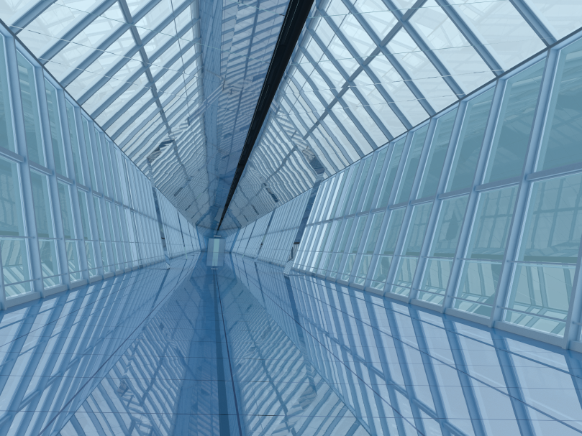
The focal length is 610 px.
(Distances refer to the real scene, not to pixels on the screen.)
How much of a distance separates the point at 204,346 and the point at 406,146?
12.6 metres

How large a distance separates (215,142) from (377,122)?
4.67 m

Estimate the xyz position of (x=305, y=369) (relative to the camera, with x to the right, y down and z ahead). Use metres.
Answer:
(0.12, 1.20, 5.59)

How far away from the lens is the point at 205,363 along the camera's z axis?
18.6 ft

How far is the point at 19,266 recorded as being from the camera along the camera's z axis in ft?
76.3

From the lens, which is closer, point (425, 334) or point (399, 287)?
point (425, 334)

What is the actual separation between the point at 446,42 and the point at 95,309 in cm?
643

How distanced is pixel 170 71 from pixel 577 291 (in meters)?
7.19

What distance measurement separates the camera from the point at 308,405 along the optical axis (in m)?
4.36

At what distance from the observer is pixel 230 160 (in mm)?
20084

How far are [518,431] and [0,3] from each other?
353 inches

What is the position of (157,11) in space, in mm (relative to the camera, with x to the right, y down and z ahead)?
(-1789, -2676, 7714)

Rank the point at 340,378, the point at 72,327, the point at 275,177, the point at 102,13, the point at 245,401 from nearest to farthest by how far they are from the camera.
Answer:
1. the point at 245,401
2. the point at 340,378
3. the point at 72,327
4. the point at 102,13
5. the point at 275,177

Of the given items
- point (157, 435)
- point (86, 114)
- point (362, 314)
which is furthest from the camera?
point (86, 114)

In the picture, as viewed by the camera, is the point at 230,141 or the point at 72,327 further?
the point at 230,141

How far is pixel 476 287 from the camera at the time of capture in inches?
1226

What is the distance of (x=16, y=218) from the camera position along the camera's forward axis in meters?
24.0

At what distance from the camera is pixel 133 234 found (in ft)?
81.1

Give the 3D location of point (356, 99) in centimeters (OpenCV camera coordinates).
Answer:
(133, -235, 1218)

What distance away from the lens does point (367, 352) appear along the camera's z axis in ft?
21.9

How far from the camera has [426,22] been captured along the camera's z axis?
764cm

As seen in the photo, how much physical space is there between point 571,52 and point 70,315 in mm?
41422

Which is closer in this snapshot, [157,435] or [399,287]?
[157,435]
